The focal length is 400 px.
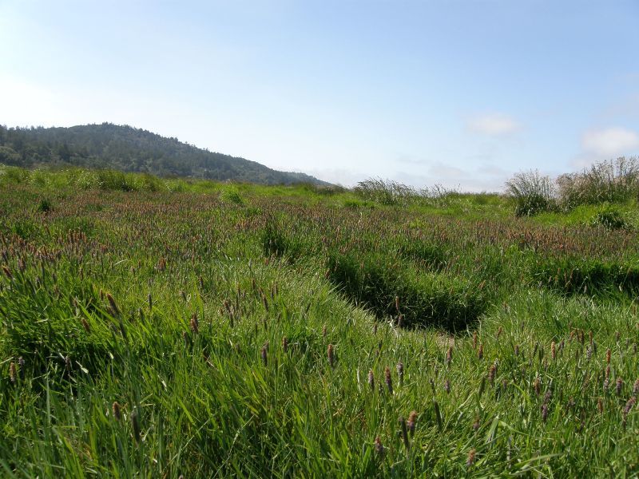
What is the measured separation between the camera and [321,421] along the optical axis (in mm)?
1603

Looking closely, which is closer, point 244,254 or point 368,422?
point 368,422

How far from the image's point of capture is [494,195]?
898 inches

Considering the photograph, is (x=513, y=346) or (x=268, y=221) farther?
(x=268, y=221)

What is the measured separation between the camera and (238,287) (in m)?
3.16

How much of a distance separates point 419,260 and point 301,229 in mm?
1849

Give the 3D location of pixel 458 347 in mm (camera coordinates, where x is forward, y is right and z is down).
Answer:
(2863, 1004, 784)

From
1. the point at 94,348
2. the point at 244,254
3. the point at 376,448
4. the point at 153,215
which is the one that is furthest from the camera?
the point at 153,215

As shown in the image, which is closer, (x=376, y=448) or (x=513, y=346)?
(x=376, y=448)

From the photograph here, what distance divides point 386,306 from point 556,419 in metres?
3.04

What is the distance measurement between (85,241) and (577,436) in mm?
4693

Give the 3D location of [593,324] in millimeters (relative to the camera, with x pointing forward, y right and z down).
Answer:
(3195, 2218, 688)

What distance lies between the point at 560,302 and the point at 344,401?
311 cm

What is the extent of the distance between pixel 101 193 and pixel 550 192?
16.4 metres

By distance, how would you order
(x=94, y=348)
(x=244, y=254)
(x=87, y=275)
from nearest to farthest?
(x=94, y=348), (x=87, y=275), (x=244, y=254)

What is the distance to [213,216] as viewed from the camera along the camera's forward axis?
7.69 metres

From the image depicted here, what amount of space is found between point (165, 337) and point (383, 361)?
120 cm

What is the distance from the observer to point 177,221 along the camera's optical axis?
7004 mm

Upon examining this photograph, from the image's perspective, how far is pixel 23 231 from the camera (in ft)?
18.9

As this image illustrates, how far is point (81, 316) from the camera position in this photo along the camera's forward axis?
2.40 m

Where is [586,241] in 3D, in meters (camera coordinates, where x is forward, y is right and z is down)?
(6.43, 4.35, 0.03)

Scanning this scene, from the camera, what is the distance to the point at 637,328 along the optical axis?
2.96m

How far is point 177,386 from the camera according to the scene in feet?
5.71
